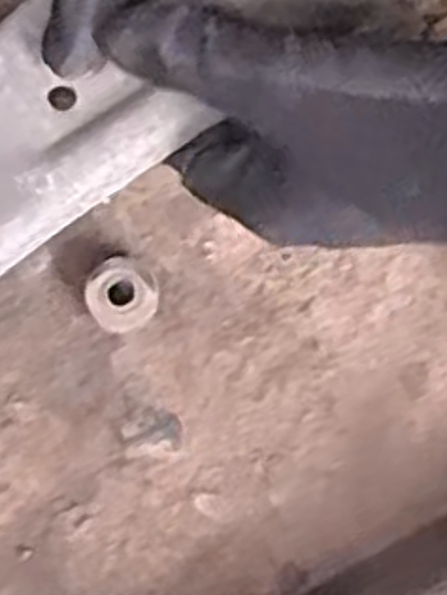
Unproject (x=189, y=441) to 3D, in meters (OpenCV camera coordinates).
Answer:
(-0.012, 0.052, 0.388)

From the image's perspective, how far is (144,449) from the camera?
0.387 m

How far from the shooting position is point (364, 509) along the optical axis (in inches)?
15.23

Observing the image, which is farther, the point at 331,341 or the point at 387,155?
the point at 331,341

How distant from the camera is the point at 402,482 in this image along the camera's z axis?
390 mm

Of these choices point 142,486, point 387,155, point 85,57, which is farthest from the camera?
point 142,486

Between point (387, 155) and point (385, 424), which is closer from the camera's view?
point (387, 155)

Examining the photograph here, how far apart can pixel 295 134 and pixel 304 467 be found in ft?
0.442

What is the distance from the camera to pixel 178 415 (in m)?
0.390

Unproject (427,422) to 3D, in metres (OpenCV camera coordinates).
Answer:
(0.073, 0.045, 0.397)

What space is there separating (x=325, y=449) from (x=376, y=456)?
18mm

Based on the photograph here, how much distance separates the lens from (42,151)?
353mm

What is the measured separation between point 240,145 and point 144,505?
0.131m

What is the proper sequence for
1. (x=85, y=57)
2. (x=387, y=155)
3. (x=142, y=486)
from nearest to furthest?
(x=387, y=155), (x=85, y=57), (x=142, y=486)

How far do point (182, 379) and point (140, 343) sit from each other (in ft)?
0.066

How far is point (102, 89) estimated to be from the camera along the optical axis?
36.0 centimetres

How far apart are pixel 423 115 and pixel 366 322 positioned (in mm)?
125

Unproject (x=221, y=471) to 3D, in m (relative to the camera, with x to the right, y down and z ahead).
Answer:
(-0.001, 0.062, 0.387)

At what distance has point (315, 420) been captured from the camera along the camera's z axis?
393 mm

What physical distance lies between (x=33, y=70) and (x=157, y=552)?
6.76 inches

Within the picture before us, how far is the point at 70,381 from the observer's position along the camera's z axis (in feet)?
1.276

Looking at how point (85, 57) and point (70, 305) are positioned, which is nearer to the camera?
point (85, 57)

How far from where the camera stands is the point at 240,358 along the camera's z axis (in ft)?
1.305
